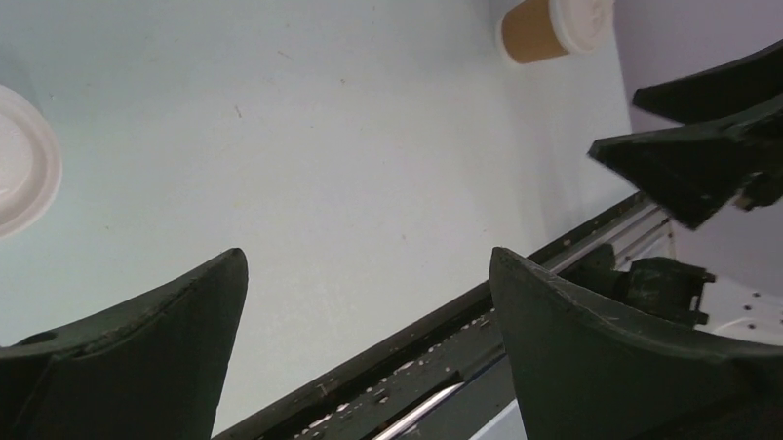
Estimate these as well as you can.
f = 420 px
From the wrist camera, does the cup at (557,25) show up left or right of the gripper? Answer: right
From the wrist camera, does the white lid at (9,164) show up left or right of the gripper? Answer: left
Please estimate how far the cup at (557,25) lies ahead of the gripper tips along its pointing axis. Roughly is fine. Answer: 33 centimeters
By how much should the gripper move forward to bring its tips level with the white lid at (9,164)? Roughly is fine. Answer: 9 centimeters
